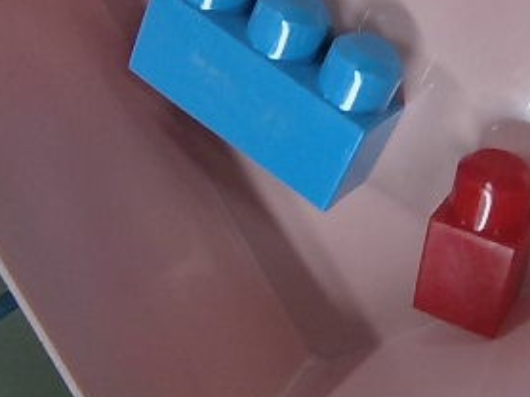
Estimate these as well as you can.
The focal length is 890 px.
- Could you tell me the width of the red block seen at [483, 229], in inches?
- Maybe 1.4 in.
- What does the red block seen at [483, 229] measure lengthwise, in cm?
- My estimate is 6.2 cm.
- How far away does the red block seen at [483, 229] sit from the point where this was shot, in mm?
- It's 293 mm away.
